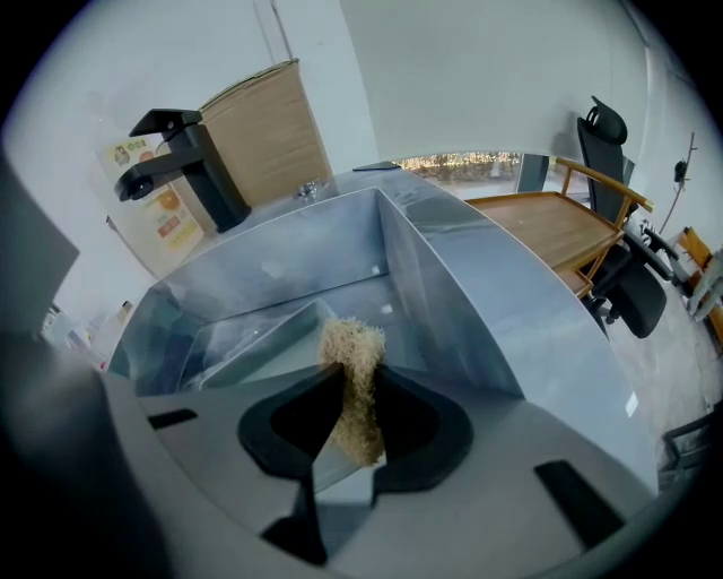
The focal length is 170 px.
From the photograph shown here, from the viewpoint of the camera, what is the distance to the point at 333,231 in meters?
0.20

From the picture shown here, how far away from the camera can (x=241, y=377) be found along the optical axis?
187mm

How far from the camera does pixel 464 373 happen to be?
3.30 inches

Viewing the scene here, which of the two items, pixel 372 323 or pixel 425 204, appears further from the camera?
pixel 372 323

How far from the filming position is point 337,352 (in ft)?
0.38

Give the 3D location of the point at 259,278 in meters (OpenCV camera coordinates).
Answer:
(-0.148, -0.008, 0.224)

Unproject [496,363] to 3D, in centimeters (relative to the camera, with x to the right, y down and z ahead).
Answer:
(4.7, 2.8, 4.8)

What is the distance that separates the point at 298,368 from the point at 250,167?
31.8cm

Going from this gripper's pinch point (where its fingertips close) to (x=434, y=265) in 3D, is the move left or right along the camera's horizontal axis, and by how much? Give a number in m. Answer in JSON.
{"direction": "right", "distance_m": 0.044}

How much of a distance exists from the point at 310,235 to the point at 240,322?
212mm

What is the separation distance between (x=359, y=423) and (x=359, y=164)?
0.35m

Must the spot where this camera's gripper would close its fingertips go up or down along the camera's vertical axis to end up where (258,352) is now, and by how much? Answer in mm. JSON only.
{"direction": "down", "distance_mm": 38}

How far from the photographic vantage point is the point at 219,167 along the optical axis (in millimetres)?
162

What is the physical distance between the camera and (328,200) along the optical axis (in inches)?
6.66

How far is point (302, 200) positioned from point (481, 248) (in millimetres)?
197

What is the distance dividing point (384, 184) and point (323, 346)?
0.17 m

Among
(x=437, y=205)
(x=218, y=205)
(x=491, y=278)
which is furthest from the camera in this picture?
(x=218, y=205)

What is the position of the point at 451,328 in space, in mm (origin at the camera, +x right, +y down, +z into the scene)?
(47, 23, 83)

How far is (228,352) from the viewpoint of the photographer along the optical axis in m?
0.22

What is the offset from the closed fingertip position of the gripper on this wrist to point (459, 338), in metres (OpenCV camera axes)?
(0.055, -0.026, -0.031)

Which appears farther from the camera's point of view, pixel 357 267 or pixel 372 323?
pixel 357 267

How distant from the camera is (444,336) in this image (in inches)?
3.73

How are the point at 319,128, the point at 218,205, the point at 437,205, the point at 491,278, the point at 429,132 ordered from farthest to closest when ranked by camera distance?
the point at 429,132 → the point at 319,128 → the point at 218,205 → the point at 437,205 → the point at 491,278

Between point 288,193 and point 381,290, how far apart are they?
21.5 cm

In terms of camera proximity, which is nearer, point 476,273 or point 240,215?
point 476,273

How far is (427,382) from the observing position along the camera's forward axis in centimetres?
7.1

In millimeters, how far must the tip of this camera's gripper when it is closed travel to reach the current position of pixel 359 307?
130
